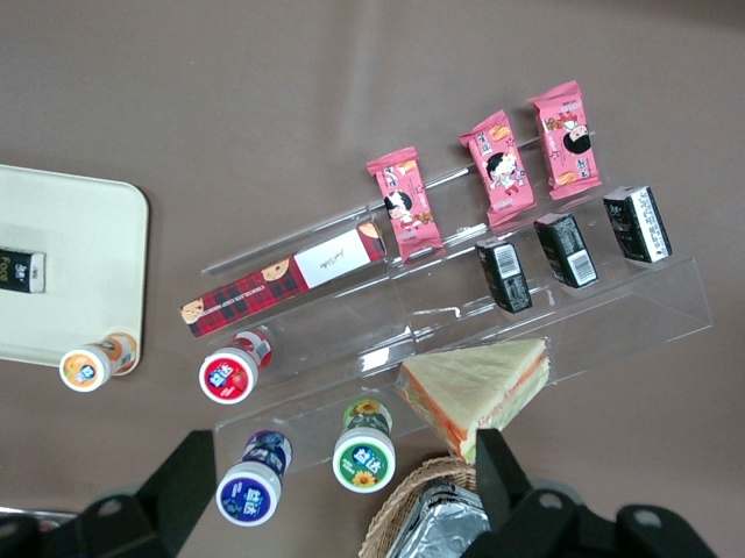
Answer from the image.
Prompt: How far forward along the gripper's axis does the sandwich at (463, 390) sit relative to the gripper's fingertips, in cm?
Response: about 22.6 centimetres

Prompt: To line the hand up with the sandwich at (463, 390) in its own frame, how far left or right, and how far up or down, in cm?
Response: 8.3 centimetres to the right, then 7.2 centimetres down

